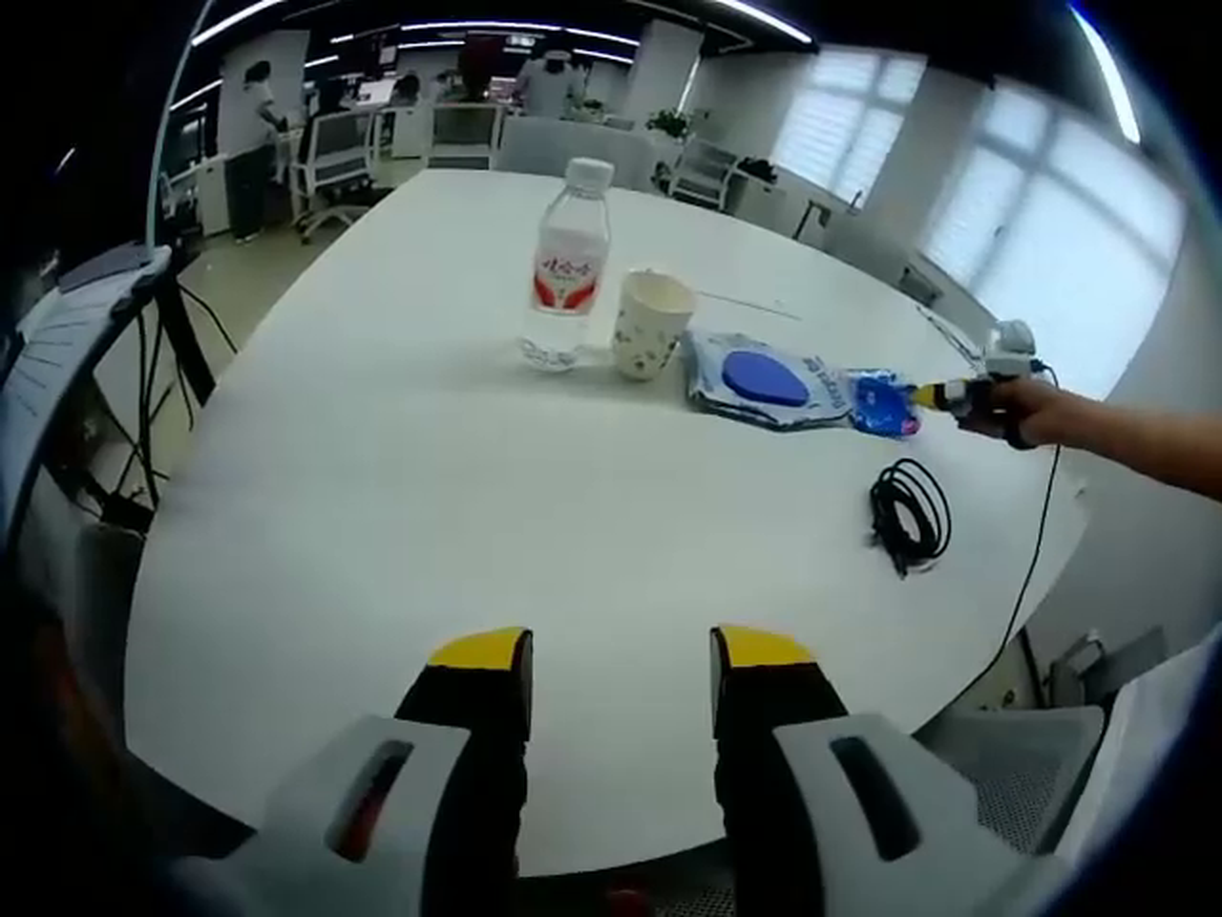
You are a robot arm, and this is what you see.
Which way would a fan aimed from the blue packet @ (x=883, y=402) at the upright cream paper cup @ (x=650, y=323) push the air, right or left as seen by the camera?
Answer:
left
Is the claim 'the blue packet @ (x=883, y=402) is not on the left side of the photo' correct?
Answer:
yes
